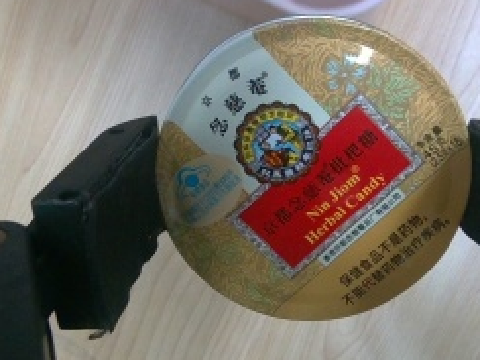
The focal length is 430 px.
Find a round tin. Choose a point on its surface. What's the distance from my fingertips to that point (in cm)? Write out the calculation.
Where the fingertips would meet: pixel (307, 160), depth ≈ 11.4 cm
Round tin: pixel (313, 172), depth ≈ 8.6 cm
Forward = object depth - fingertip depth = 8.6 - 11.4 = -2.8 cm
Right of the fingertips ≈ -0.1 cm
Down from the fingertips ≈ 0.1 cm
Straight-line distance = √(forward² + right² + down²) = √((-2.8)² + (-0.1)² + 0.1²) = 2.8 cm
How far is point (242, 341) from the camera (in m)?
0.270
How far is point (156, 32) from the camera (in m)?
0.262
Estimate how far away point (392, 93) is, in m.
0.083
